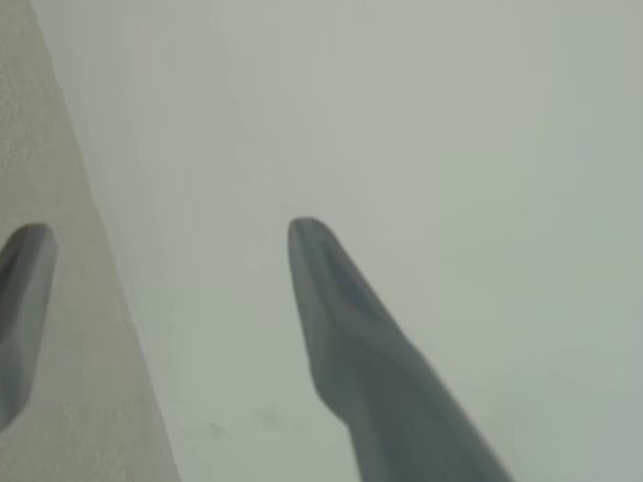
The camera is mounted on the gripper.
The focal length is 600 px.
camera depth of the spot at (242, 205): 0.721 m
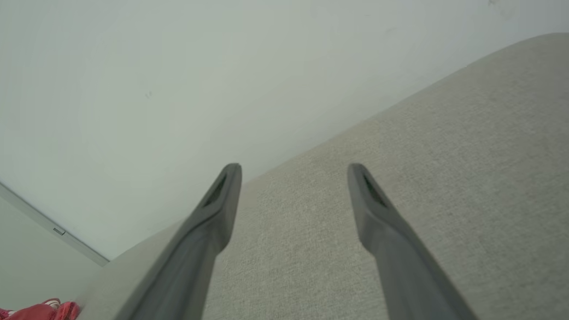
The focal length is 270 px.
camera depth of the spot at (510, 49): 0.383 m
